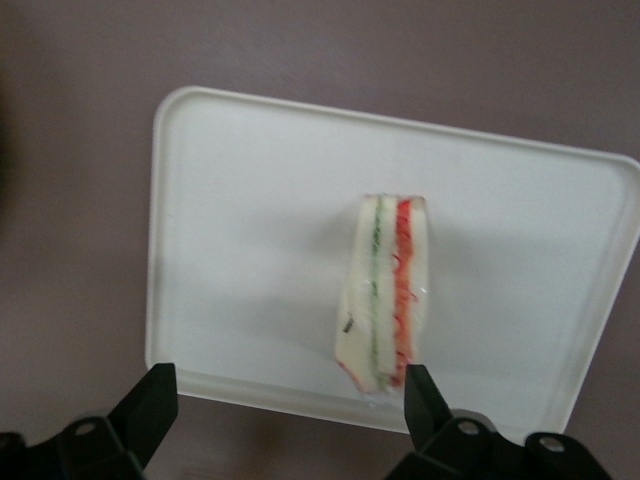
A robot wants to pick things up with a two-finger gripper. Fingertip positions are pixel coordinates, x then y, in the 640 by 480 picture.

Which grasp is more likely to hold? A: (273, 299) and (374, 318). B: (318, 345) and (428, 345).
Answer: B

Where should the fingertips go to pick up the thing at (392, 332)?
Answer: [[328, 285], [434, 304]]

